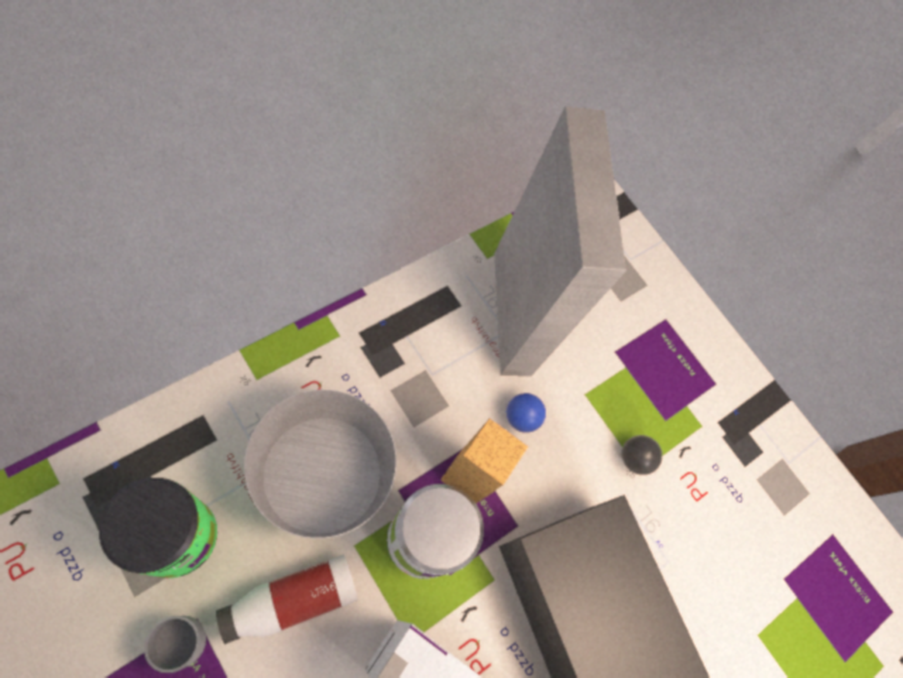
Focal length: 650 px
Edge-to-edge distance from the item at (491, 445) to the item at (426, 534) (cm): 2.1 centimetres
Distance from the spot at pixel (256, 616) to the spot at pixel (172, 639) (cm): 8.5 centimetres
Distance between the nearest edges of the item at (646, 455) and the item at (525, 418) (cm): 9.1 centimetres
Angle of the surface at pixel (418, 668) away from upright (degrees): 90 degrees
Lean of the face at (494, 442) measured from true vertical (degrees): 90 degrees
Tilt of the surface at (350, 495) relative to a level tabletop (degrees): 0 degrees
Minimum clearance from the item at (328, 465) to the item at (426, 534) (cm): 1.6 centimetres
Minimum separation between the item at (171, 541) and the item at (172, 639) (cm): 3.3 centimetres
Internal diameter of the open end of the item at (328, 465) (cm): 13.4 centimetres
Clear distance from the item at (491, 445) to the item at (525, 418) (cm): 4.5 centimetres
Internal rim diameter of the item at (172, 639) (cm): 3.9 centimetres
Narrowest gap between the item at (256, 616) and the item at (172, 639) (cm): 1.7 centimetres
